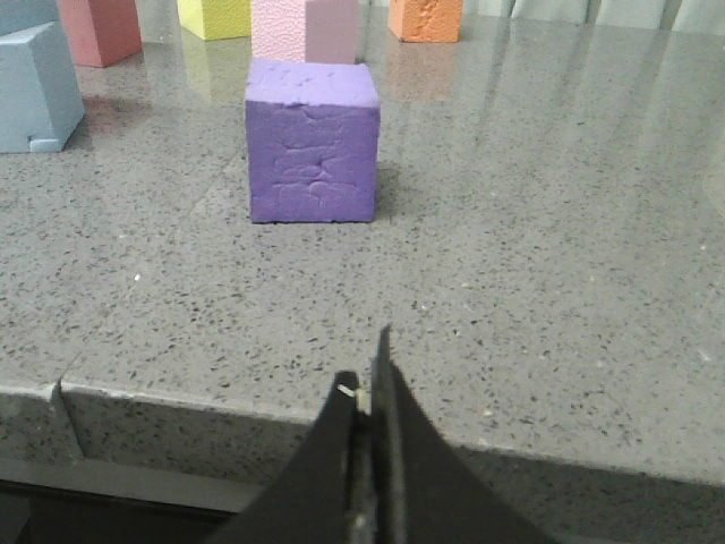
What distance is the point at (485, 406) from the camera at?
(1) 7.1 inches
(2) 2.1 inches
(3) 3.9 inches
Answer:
1
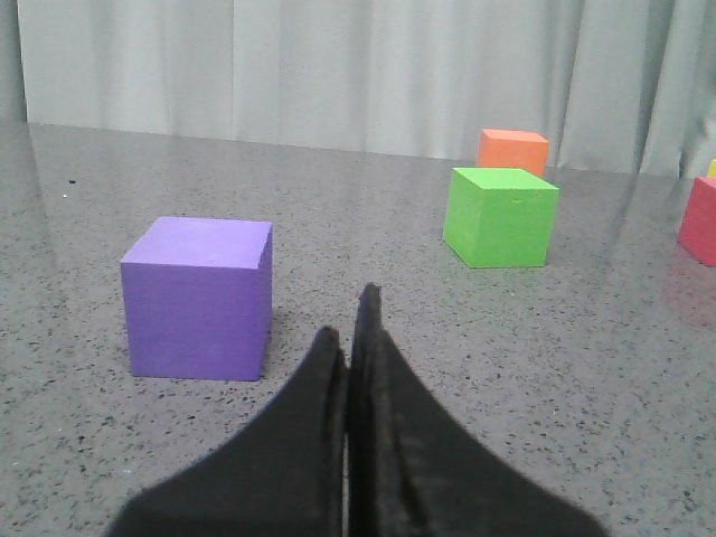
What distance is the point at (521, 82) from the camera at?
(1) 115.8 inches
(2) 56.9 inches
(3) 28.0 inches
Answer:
3
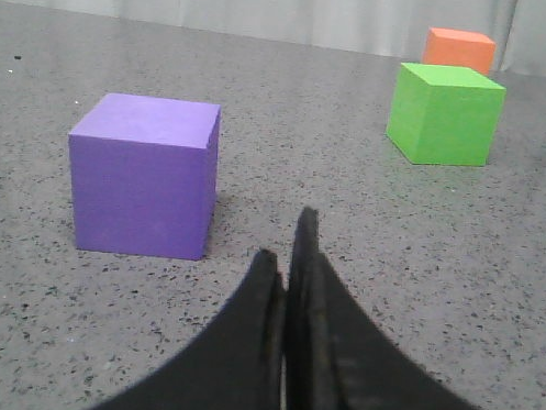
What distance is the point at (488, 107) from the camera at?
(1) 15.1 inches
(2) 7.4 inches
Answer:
1
